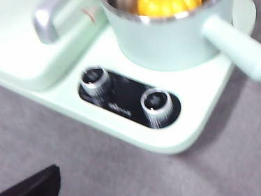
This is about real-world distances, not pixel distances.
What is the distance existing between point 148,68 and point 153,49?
1.54 inches

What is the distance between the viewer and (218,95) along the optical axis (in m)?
0.36

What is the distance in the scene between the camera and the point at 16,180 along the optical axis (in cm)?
41.1

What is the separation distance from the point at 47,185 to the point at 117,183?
0.884ft

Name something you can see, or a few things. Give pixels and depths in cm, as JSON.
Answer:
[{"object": "open steamer", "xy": [167, 37], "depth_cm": 33.1}]

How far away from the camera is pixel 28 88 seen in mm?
407

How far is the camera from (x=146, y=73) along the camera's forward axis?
1.268 feet

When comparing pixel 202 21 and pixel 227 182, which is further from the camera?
pixel 227 182

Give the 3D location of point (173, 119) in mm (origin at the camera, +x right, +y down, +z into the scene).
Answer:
(47, 24, 341)

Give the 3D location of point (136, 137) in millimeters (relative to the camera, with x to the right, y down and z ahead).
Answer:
(6, 43, 343)

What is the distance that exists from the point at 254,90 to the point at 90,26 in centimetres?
23.2

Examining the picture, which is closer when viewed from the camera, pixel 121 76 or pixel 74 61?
pixel 121 76

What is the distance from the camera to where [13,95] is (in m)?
0.49

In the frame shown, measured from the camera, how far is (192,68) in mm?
373

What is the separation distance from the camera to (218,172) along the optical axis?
0.35m

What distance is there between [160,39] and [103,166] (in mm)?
170

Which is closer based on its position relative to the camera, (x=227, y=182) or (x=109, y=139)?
(x=227, y=182)

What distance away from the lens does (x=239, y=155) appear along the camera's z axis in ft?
1.18
